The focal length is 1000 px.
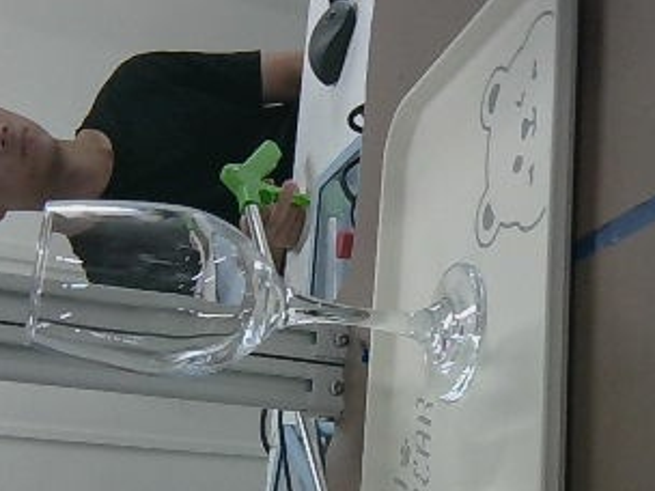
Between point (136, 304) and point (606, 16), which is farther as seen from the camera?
point (136, 304)

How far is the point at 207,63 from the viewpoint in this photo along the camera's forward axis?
178.3 cm

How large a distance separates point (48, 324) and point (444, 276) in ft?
0.642

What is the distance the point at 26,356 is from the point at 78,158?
1.098m

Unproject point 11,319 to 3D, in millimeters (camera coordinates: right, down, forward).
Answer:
(-184, 45, 620)

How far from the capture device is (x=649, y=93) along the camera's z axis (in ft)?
1.195

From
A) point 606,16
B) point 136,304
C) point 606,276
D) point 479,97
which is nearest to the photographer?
point 606,276

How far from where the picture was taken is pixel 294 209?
1.343m

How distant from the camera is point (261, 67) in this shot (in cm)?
179.0

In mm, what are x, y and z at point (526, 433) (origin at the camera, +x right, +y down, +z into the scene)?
(83, 79, 409)

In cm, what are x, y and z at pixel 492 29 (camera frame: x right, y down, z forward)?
(8.4, -10.9, 51.3)

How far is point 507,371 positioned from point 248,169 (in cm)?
91.1

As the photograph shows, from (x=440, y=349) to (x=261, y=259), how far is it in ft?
0.343

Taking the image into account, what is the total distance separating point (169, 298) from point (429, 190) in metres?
0.191

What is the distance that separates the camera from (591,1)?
423mm

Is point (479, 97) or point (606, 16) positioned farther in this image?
point (479, 97)

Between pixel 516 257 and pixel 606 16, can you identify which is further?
pixel 516 257

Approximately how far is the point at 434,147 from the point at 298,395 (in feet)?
0.629

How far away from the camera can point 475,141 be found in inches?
20.49

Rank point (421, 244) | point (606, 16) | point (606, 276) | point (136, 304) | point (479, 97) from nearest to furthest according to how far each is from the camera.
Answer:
point (606, 276)
point (606, 16)
point (136, 304)
point (479, 97)
point (421, 244)

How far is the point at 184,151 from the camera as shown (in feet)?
5.545

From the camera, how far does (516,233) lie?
454 millimetres

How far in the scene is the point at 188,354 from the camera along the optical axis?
45.0 cm
